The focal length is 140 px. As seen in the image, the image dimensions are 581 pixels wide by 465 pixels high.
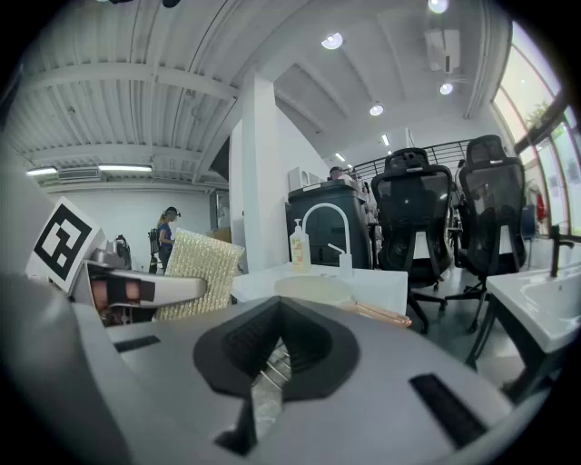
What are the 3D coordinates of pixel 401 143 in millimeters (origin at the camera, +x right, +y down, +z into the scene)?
(4130, -3111, 3473)

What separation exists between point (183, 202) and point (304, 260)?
367.5 cm

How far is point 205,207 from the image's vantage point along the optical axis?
3.368 meters

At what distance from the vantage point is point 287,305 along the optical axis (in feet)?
0.307

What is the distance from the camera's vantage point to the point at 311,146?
2.882 metres

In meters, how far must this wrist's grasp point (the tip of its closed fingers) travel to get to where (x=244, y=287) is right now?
0.525

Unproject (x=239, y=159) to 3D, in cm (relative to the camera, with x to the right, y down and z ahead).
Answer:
(-60.2, -95.8, 164.1)

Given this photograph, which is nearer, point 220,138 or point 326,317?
point 326,317

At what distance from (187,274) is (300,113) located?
544.0 centimetres

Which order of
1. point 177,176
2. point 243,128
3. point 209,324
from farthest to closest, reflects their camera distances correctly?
point 177,176
point 243,128
point 209,324

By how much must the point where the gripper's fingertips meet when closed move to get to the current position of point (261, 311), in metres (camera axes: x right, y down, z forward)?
(-0.008, 0.000, -0.023)

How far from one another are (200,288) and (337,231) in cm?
83.6

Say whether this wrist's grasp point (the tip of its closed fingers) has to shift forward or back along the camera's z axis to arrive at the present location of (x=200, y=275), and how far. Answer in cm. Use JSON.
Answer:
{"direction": "forward", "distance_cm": 4.5}

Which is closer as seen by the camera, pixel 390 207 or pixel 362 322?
pixel 362 322

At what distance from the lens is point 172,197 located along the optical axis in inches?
113.43

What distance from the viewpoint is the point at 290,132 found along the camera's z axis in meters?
2.440

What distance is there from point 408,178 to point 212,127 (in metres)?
2.529

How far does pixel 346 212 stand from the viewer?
83.3cm

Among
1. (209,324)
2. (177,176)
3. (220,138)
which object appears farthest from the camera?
(177,176)

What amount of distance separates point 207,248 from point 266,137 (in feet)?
3.455

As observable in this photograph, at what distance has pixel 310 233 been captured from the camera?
965 millimetres

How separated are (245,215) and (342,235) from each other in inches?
27.12

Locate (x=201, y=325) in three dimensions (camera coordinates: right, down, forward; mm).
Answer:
(-45, 51, 60)

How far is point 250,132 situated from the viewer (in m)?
0.886

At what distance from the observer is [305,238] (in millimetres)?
752

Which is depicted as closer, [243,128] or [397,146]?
[243,128]

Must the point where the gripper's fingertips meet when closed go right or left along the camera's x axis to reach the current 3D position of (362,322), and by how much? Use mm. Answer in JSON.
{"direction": "right", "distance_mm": 51}
